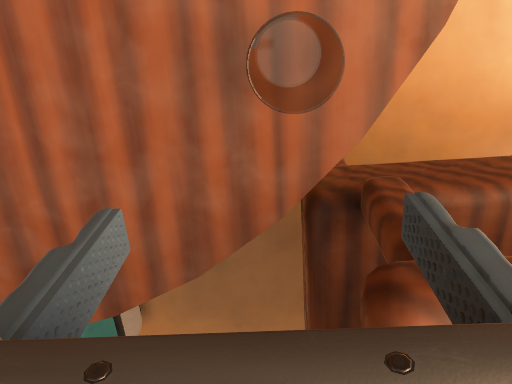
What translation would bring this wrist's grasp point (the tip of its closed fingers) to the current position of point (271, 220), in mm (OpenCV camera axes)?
(15, 20, 295)

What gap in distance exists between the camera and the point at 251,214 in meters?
0.46

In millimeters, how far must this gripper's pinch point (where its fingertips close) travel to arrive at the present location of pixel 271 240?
910

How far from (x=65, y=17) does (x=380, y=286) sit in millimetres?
365

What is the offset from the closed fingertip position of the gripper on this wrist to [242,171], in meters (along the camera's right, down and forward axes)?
(-0.017, -0.034, 0.273)

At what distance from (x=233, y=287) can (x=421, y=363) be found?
1.09 m

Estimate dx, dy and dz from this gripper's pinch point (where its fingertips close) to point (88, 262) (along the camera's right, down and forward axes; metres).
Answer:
(-0.057, 0.011, -0.032)

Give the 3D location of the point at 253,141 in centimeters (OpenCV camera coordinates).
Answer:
(-0.3, -5.3, 42.3)

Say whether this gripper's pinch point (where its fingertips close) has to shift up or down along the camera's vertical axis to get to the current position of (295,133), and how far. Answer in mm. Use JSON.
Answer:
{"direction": "up", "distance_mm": 73}

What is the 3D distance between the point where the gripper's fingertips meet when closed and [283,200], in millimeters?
287

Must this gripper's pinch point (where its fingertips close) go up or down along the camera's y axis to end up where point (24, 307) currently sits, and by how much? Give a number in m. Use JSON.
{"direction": "down", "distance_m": 0.018}

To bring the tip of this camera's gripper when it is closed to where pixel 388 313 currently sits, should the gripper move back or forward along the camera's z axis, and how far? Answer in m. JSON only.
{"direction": "forward", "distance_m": 0.114}

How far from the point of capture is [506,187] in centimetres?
55.5

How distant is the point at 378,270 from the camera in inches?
12.37

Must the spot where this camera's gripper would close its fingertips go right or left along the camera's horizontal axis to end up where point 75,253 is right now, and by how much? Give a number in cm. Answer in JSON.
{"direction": "left", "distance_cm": 6.0}

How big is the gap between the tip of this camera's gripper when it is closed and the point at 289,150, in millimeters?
270

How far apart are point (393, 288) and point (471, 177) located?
36.6 centimetres

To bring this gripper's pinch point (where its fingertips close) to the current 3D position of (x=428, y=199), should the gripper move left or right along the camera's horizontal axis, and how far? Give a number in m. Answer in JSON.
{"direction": "right", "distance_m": 0.060}

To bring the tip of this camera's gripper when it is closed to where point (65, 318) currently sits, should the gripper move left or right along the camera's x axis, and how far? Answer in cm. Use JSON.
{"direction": "left", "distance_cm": 5.6}

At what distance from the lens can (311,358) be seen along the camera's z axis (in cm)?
6.8
